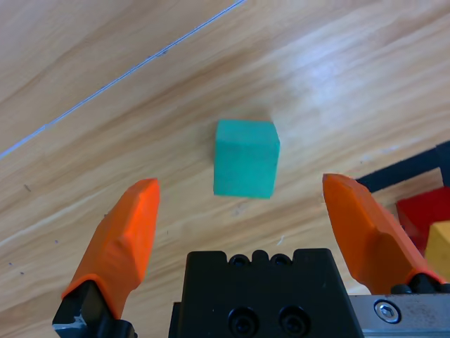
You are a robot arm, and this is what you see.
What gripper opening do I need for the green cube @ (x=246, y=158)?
1.5in wide.
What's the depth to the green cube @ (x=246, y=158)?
The camera is 6.8in from the green cube @ (x=246, y=158).
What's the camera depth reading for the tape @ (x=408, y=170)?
The camera is 8.5in from the tape @ (x=408, y=170).
